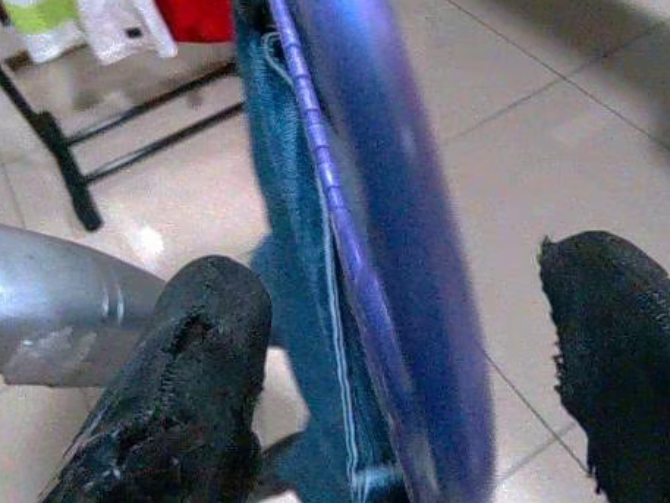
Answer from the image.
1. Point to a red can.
Red can not found
